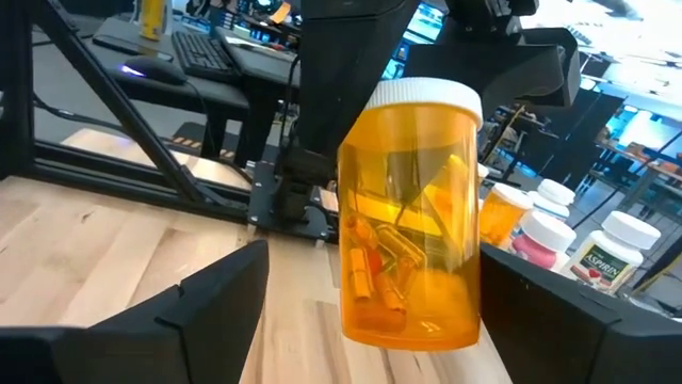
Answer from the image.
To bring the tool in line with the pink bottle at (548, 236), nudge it right.
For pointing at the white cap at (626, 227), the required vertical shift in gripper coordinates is down.
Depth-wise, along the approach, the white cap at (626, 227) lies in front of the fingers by 23 centimeters.
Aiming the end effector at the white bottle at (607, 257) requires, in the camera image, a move down.
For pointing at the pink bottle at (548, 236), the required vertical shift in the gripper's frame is down.
